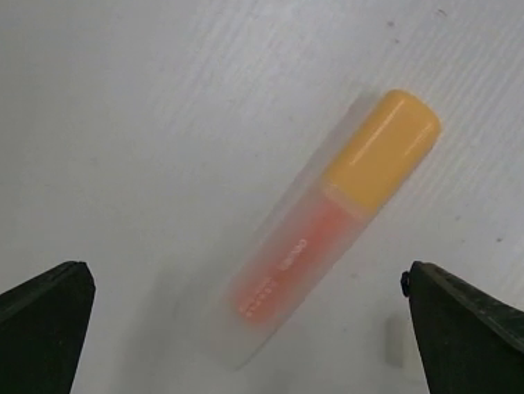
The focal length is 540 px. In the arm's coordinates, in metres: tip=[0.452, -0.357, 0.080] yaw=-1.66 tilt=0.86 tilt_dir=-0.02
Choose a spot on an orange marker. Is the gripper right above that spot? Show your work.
Orange marker: pixel (399, 131)
Where the gripper would land: (265, 253)
Offset right in the image ≈ 0.046 m
Offset up in the image ≈ 0.043 m
Image right, in the arm's axes = (cos(yaw), sin(yaw)) = (cos(-1.66), sin(-1.66)) = (-0.089, -0.996)
Image up, in the arm's axes = (-sin(yaw), cos(yaw)) = (0.996, -0.089)
Move = offset right × image right + offset up × image up = 0.046 × (-0.089, -0.996) + 0.043 × (0.996, -0.089) = (0.039, -0.050) m
Target = tip + move = (0.452, -0.357) + (0.039, -0.050) = (0.491, -0.407) m
Length of the move = √(0.039² + (-0.050)²) = 0.063 m
Lined up (within 0.02 m)? 0.063 ≥ 0.02, so no
